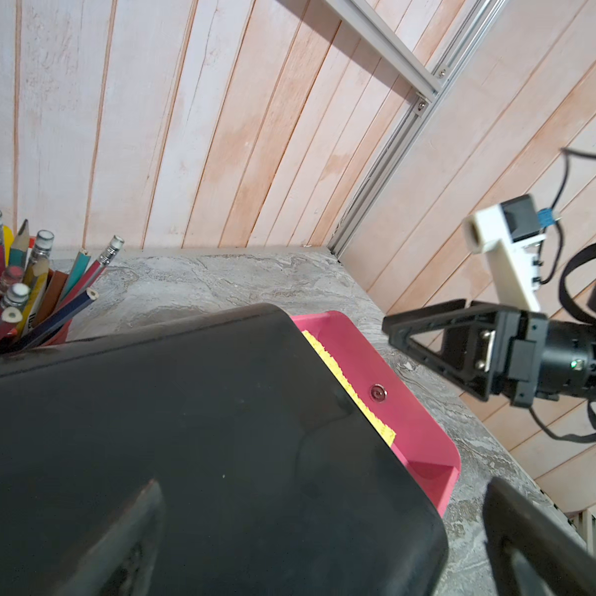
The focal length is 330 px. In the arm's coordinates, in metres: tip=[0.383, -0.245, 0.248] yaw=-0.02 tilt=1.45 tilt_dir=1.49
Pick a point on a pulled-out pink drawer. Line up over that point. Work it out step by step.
Pulled-out pink drawer: at (424, 448)
Going straight down, the gripper lands at: (256, 561)
Offset right in the picture ≈ 0.165 m
Offset up in the picture ≈ 0.129 m
Picture right, in the arm's axes = (cos(yaw), sin(yaw)) = (cos(-0.02), sin(-0.02)) = (1.000, -0.020)
Picture up, in the arm's axes = (-sin(yaw), cos(yaw)) = (0.020, 1.000)
Move = offset right × picture right + offset up × picture up = 0.165 × (1.000, -0.020) + 0.129 × (0.020, 1.000) = (0.168, 0.126) m
Goal = tip + move = (0.383, -0.245) + (0.168, 0.126) = (0.551, -0.119) m
Length of the move = √(0.168² + 0.126²) = 0.210 m
Lined up to begin with (within 0.02 m)? 0.210 ≥ 0.02, so no
